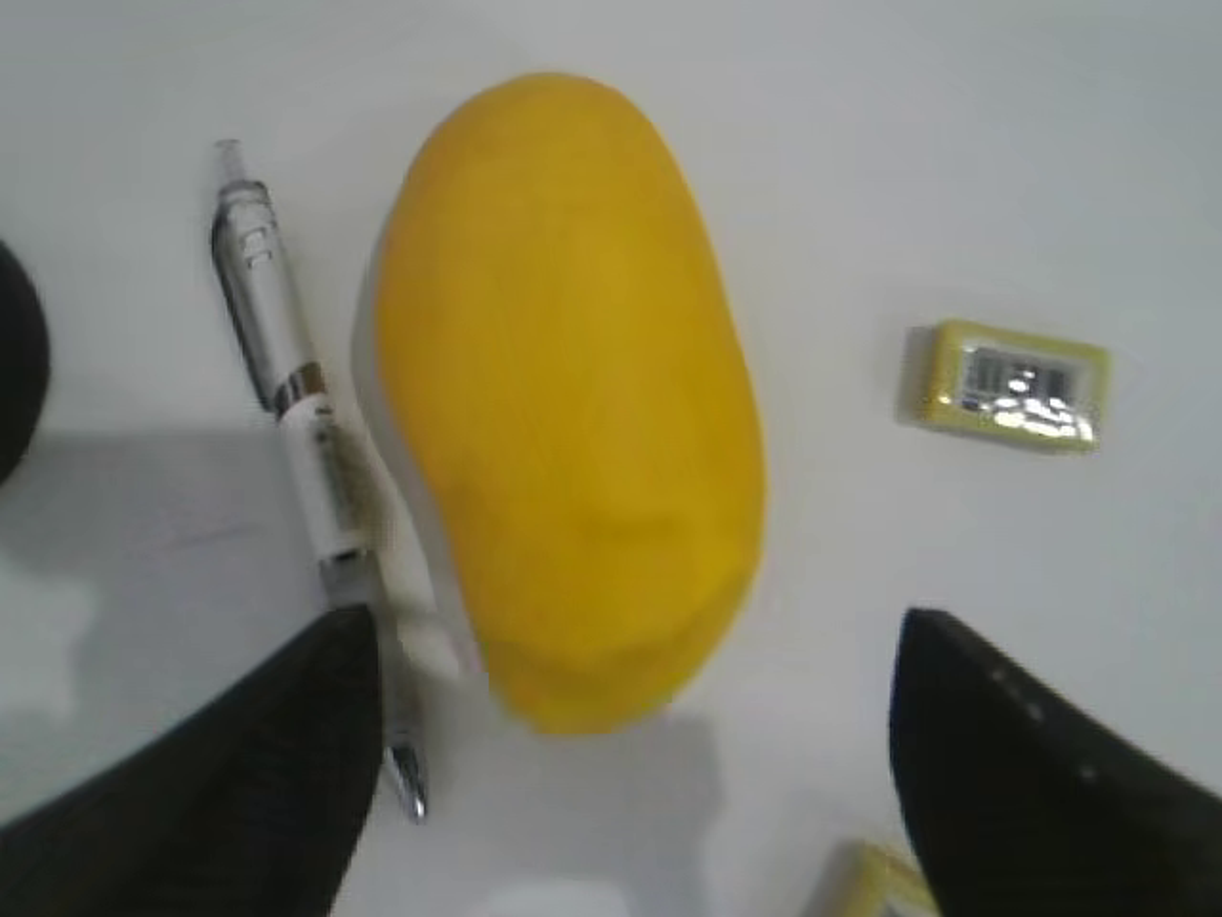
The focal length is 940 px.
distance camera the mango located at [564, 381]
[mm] about 153 mm
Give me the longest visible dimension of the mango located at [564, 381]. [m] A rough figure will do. about 0.12 m
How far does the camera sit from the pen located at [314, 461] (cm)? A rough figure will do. about 19 cm
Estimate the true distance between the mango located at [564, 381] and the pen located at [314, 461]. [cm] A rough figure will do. about 7 cm
